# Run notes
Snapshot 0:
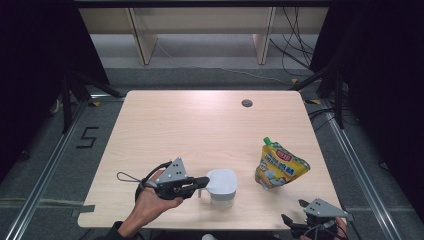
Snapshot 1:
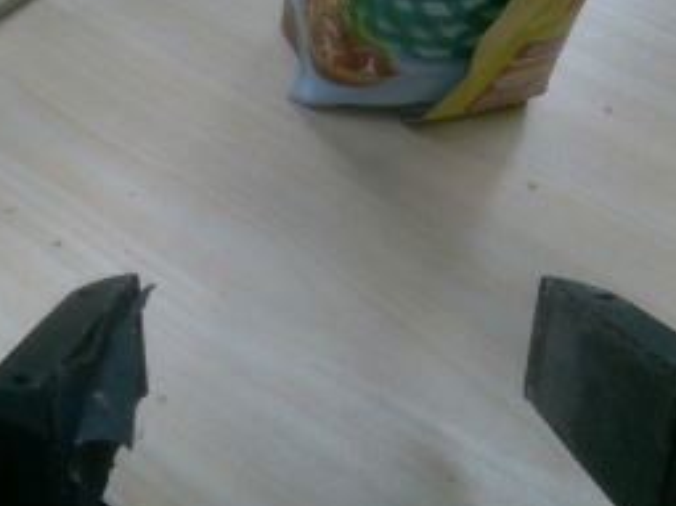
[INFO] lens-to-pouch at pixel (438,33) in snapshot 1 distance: 0.13 m
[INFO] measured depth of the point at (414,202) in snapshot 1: 0.16 m
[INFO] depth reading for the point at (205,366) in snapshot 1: 0.13 m
